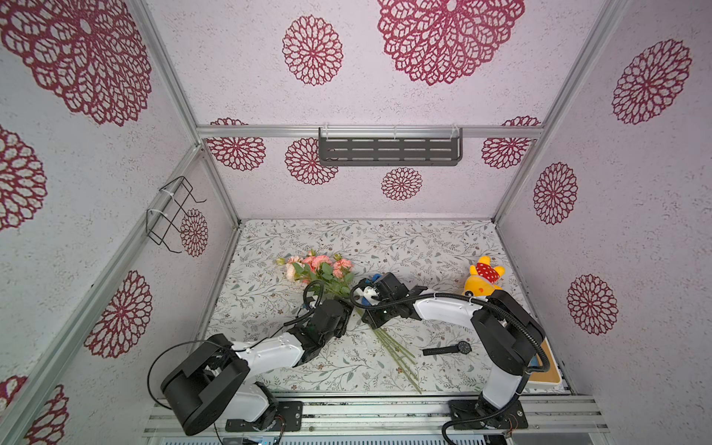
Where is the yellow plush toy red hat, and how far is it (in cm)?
(484, 278), 96.4 cm
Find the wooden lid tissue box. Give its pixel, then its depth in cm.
(551, 379), 76.5 cm
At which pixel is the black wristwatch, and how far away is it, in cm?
(465, 347), 87.1 cm
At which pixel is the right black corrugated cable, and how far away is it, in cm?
(479, 299), 54.3 cm
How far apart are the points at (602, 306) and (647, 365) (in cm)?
16.4
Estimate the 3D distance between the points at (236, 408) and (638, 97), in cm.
113.9
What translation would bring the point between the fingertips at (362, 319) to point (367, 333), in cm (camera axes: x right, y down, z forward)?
1.6, 4.6, 0.2
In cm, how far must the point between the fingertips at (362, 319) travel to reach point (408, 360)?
18.8
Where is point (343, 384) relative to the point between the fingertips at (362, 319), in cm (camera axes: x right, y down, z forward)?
-5.9, 16.4, -10.0
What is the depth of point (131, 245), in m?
0.665
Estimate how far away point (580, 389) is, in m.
0.830
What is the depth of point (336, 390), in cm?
80.0
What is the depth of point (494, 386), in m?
0.607
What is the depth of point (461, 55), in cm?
79.2
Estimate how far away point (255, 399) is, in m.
0.597
